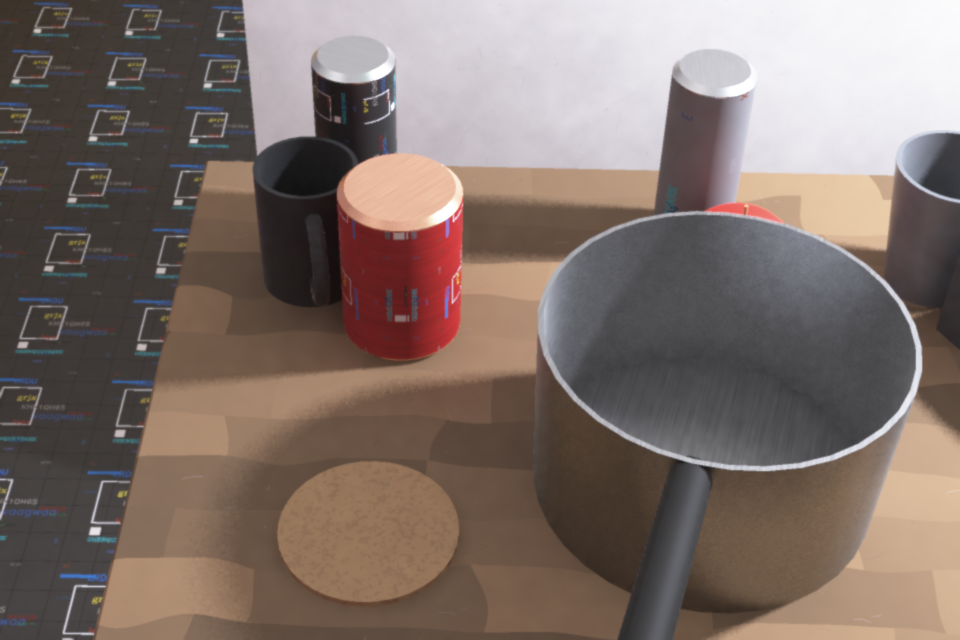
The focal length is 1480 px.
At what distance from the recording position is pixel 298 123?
1380 millimetres

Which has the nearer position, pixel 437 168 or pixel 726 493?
pixel 726 493

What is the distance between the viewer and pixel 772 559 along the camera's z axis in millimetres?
750

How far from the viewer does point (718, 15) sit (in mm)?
1301

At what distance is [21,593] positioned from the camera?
1.722 meters

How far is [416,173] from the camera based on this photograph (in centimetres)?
87.6

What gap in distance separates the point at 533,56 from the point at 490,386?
1.684ft

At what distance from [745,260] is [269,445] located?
29.8 centimetres

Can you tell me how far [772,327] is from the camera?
0.884m

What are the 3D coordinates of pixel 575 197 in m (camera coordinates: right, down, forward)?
(0.068, -0.087, 1.044)

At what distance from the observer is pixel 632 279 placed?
86.5cm

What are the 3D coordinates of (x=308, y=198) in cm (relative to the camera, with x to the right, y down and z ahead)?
(-10.4, -7.3, 89.2)

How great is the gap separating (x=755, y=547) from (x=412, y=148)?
74.2 cm

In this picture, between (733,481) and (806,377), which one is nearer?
(733,481)

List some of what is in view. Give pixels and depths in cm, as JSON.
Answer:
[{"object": "coaster", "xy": [368, 533], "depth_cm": 80.8}, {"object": "pot", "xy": [721, 387], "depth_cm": 89.9}]

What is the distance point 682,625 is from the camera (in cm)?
77.2

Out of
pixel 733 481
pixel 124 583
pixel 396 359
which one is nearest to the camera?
pixel 733 481

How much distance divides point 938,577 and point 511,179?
1.373 ft
